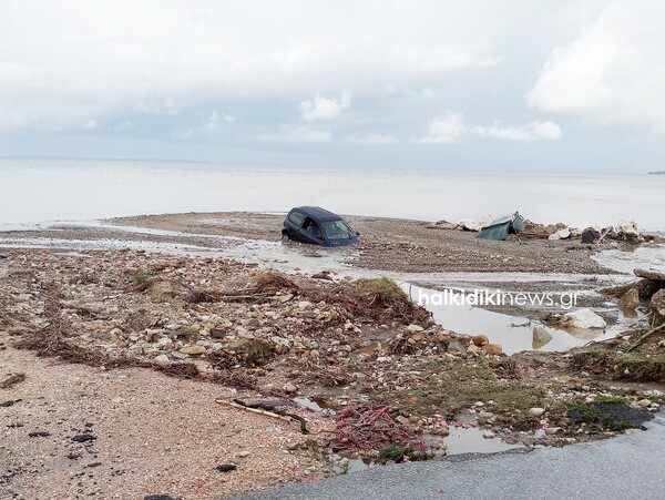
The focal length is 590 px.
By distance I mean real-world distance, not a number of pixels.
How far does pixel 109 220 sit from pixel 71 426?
31950 mm

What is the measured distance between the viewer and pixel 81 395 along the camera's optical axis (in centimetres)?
737

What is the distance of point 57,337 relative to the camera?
9.63m

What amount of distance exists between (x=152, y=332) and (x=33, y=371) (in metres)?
2.37

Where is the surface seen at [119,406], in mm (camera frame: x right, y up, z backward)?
(-2565, -1879, -7125)

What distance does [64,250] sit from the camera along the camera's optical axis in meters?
22.7

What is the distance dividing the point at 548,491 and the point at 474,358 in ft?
15.1

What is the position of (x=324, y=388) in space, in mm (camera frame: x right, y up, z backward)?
(-121, -2020, -8641)

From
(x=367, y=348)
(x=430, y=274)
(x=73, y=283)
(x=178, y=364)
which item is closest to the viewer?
(x=178, y=364)

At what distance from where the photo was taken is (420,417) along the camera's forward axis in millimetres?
7566

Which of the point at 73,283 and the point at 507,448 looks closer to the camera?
the point at 507,448

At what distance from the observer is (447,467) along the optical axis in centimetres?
602

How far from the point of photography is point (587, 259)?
79.1 feet

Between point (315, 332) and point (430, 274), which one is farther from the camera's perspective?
point (430, 274)

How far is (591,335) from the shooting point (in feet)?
41.7

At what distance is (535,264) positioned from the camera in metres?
22.2

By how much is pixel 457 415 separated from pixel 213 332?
4726 millimetres

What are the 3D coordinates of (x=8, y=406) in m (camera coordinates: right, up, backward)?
(-3.79, -1.83, -6.93)

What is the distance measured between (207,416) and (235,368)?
2.17 metres

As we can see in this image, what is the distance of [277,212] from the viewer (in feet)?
152

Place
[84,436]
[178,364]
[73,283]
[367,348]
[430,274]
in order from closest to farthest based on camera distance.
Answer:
[84,436]
[178,364]
[367,348]
[73,283]
[430,274]

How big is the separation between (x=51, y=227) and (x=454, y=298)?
77.4ft

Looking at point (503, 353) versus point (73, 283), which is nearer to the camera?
point (503, 353)
